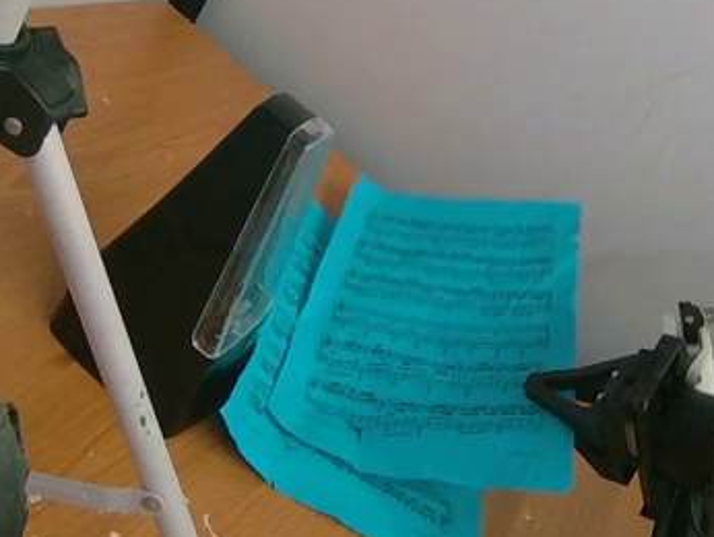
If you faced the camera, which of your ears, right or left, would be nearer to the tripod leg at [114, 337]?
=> right
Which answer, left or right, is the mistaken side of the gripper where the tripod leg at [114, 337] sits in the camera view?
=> right
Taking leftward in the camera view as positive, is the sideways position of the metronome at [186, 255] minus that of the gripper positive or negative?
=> positive
